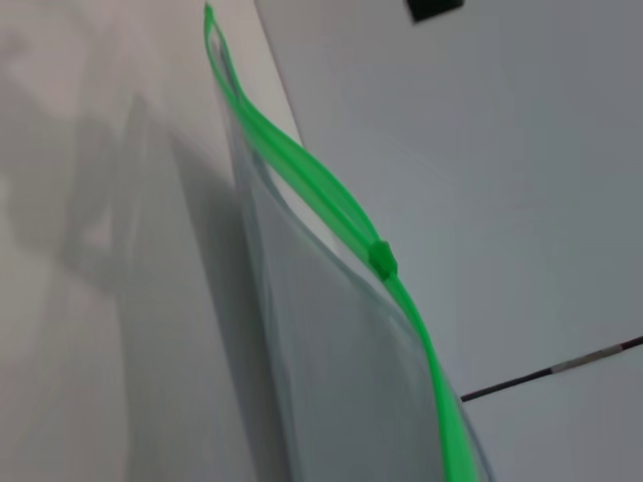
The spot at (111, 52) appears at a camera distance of 34.0 centimetres.
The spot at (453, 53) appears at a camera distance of 46.4 centimetres.
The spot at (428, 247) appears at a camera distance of 45.8 centimetres.
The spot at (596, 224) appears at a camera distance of 40.0 centimetres.
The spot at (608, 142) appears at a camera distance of 40.2 centimetres.
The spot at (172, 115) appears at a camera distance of 36.5 centimetres.
